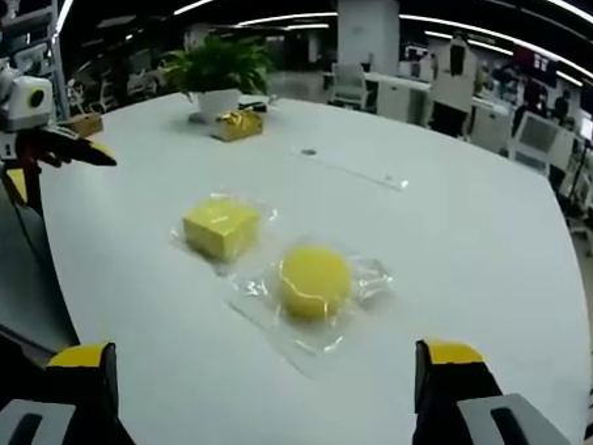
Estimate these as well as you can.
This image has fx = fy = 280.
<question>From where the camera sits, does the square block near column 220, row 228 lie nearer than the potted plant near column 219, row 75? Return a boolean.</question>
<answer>True</answer>
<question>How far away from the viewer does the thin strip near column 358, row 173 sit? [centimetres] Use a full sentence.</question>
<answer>In camera coordinates, the thin strip near column 358, row 173 has a depth of 59.6 centimetres.</answer>
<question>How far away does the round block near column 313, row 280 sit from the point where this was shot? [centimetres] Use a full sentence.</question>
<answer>The distance between the lens and the round block near column 313, row 280 is 28.1 centimetres.</answer>
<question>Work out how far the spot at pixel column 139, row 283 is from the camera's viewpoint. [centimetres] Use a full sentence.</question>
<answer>The z-distance from the camera to the spot at pixel column 139, row 283 is 31.2 centimetres.</answer>
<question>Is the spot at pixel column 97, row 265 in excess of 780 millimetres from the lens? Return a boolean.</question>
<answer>False</answer>
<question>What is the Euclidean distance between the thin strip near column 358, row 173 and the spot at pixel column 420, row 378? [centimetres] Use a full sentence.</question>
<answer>From the thin strip near column 358, row 173 to the spot at pixel column 420, row 378 it is 54.5 centimetres.</answer>
